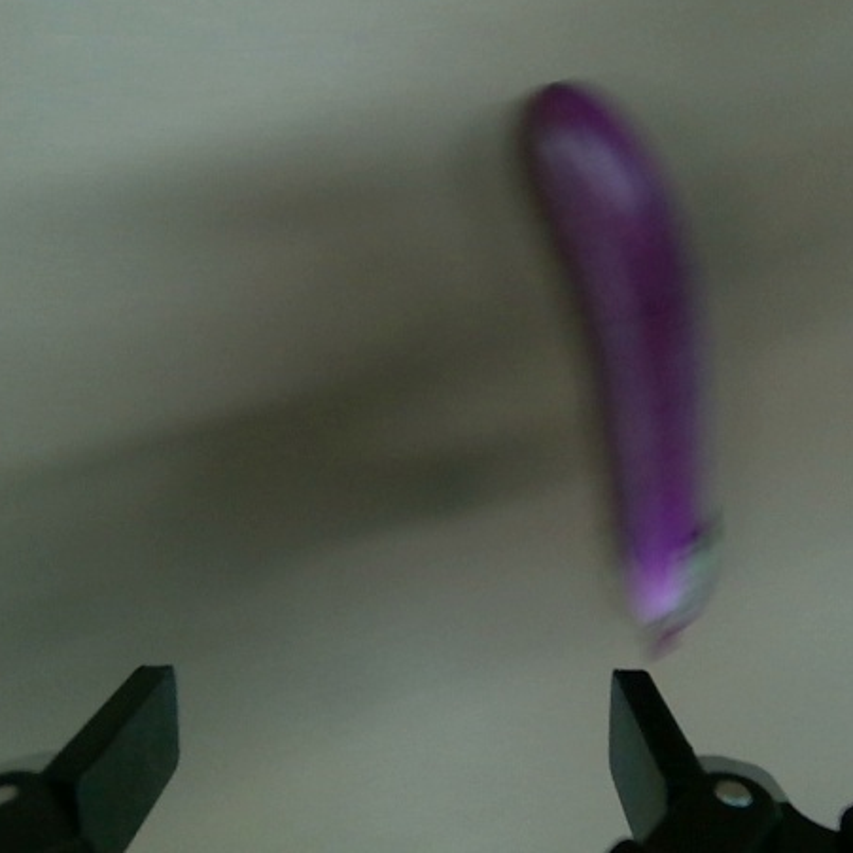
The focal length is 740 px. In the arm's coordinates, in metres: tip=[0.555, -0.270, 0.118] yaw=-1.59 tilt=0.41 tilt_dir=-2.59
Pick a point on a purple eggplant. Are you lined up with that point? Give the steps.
Purple eggplant: at (602, 191)
Spot straight below the gripper: (337, 442)
Offset right in the image: about 0.086 m
Offset up in the image: about 0.090 m
Image right, in the arm's axes = (cos(yaw), sin(yaw)) = (cos(-1.59), sin(-1.59)) = (-0.019, -1.000)
Image up, in the arm's axes = (-sin(yaw), cos(yaw)) = (1.000, -0.019)
Move = offset right * image right + offset up * image up = 0.086 * (-0.019, -1.000) + 0.090 * (1.000, -0.019) = (0.088, -0.088) m
New position = tip + move = (0.555, -0.270) + (0.088, -0.088) = (0.643, -0.358) m
Distance to move = sqrt(0.088^2 + (-0.088)^2) = 0.124 m
Lined up (within 0.02 m)? 0.124 >= 0.02, so no
